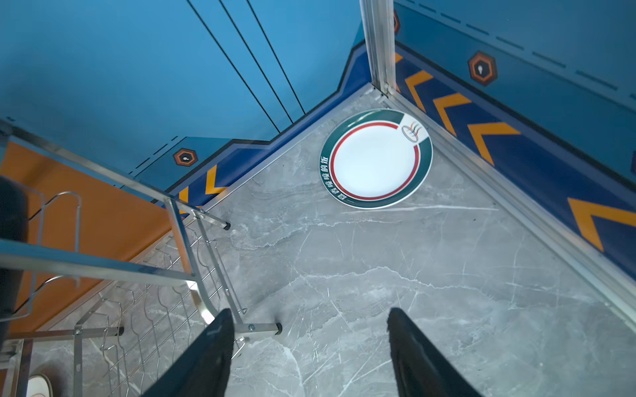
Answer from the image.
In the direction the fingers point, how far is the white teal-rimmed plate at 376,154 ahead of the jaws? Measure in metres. 0.353 m.
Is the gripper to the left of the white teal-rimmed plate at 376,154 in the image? Yes.
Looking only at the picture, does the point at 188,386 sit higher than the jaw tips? No.
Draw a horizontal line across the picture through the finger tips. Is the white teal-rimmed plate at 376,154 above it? Yes.
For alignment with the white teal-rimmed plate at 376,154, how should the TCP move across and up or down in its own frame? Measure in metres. Right: 0.133 m, down: 0.046 m.
